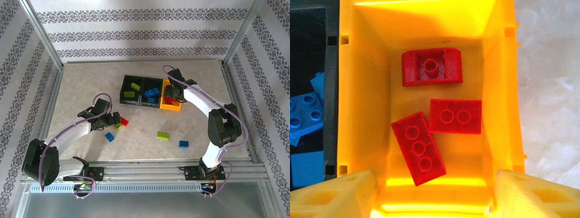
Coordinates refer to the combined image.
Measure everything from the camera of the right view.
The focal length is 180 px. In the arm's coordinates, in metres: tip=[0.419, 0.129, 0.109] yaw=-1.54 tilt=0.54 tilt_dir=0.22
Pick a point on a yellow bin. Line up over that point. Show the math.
Yellow bin: pixel (364, 91)
Going straight down, the gripper lands at: (445, 151)
Error right in the image ≈ -0.058 m
Error up in the image ≈ 0.055 m
Image right, in the arm's axes = (cos(yaw), sin(yaw)) = (cos(-1.54), sin(-1.54)) = (0.031, -1.000)
Image up, in the arm's axes = (-sin(yaw), cos(yaw)) = (1.000, 0.031)
Move = error right * image right + error up * image up = -0.058 * (0.031, -1.000) + 0.055 * (1.000, 0.031) = (0.053, 0.060) m
Goal = tip + move = (0.419, 0.129) + (0.053, 0.060) = (0.472, 0.189) m
Distance to move = sqrt(0.053^2 + 0.060^2) = 0.080 m
Lined up before moving (within 0.02 m)? 0.080 >= 0.02, so no
